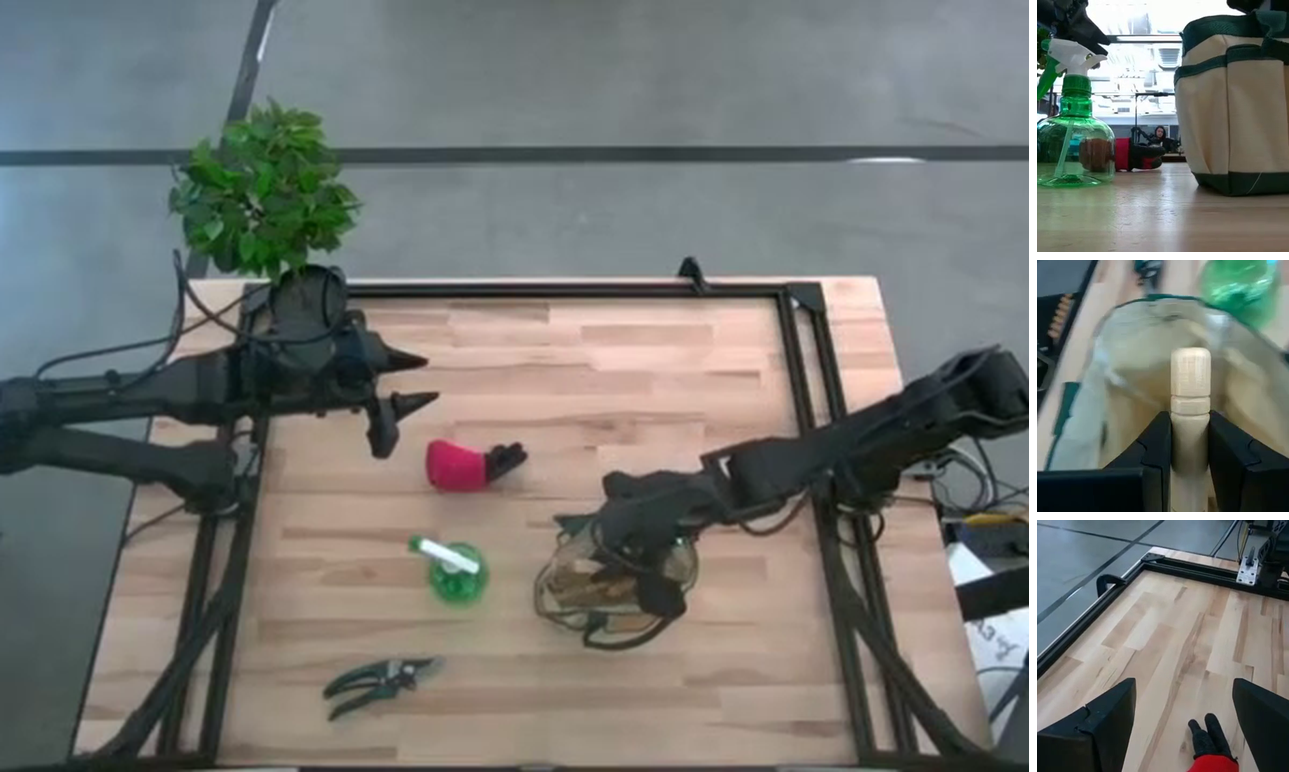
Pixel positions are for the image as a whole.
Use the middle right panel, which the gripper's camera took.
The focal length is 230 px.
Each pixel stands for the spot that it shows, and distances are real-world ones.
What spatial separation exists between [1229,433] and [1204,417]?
1.4 cm

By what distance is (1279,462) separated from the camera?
0.201 ft

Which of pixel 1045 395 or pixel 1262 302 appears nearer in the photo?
pixel 1262 302

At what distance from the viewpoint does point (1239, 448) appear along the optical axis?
69 mm

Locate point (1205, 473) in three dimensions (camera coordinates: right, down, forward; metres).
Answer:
(0.018, 0.037, 0.096)

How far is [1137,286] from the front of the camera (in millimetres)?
347

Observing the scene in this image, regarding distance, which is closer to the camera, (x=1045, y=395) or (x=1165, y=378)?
(x=1165, y=378)

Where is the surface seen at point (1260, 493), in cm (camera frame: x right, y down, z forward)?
(2.3, 2.6, 5.4)

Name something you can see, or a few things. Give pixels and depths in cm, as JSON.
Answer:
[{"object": "wooden tool handle", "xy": [1191, 400], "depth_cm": 9.1}]

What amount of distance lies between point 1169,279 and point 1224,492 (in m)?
0.321

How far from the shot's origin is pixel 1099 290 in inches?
14.62

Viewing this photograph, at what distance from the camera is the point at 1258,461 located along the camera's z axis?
0.205 ft

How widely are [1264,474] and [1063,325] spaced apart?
0.372m

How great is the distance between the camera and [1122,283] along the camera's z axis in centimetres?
36.1

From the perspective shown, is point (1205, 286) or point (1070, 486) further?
point (1205, 286)

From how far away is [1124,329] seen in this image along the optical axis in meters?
0.115

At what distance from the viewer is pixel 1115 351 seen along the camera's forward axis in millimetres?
115

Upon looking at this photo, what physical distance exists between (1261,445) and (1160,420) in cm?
4.0
